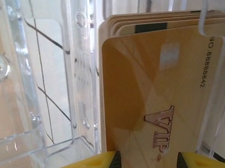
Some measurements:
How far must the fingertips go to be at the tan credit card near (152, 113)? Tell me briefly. About 20 millimeters straight-line.
